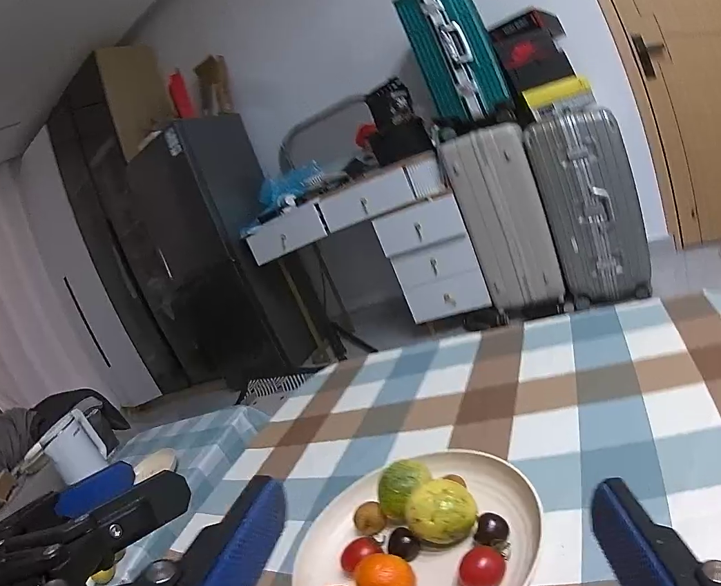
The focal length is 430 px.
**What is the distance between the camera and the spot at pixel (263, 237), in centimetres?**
Approximately 204.6 centimetres.

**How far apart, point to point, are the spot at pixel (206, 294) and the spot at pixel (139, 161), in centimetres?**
About 91.1 centimetres, straight-line.

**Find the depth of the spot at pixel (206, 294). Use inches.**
It's roughly 91.5 inches from the lens.

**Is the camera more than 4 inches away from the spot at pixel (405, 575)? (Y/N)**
Y

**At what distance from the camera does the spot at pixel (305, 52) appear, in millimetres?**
Maybe 2123 millimetres.

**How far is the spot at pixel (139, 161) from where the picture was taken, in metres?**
2.167 metres, roughly.

